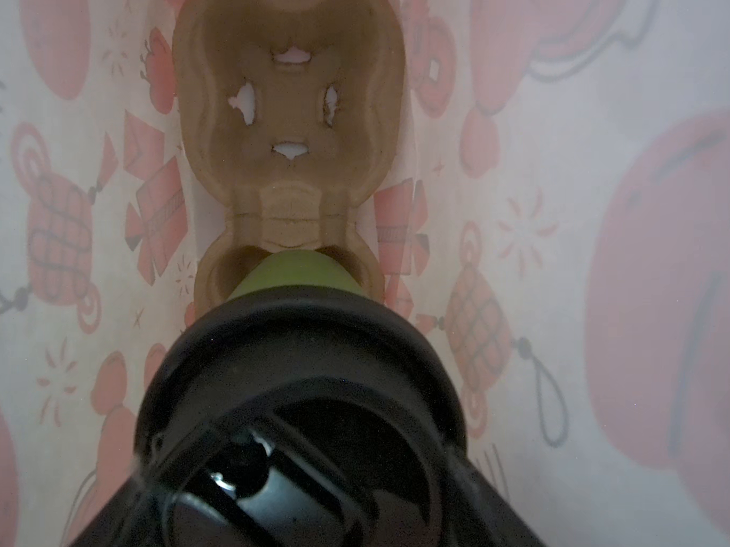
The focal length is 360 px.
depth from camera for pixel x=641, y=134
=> 2.9 in
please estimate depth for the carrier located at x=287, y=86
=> 6.5 in
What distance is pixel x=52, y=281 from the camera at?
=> 3.1 in
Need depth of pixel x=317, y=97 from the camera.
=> 6.6 in
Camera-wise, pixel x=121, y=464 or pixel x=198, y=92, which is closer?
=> Pixel x=121, y=464
